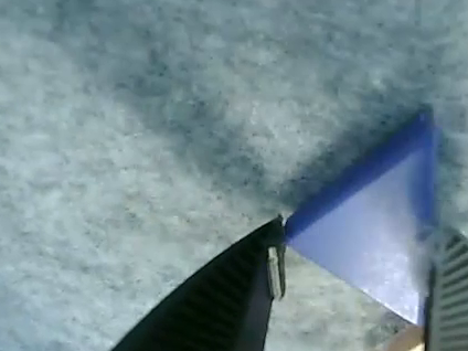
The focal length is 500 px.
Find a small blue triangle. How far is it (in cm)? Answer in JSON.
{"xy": [365, 224], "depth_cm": 10.8}
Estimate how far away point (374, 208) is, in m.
0.104
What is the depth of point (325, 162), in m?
0.109
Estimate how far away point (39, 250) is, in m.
0.152
